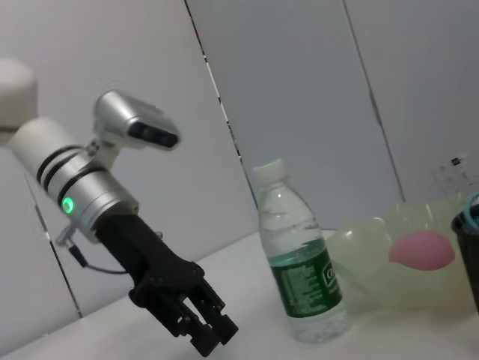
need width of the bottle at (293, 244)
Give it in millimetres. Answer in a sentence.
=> The span of the bottle at (293, 244) from edge to edge is 57 millimetres.
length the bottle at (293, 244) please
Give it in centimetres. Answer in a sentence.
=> The physical length of the bottle at (293, 244) comes to roughly 17.6 centimetres.
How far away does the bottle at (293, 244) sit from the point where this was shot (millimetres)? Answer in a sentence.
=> Looking through the camera, the bottle at (293, 244) is about 423 millimetres away.
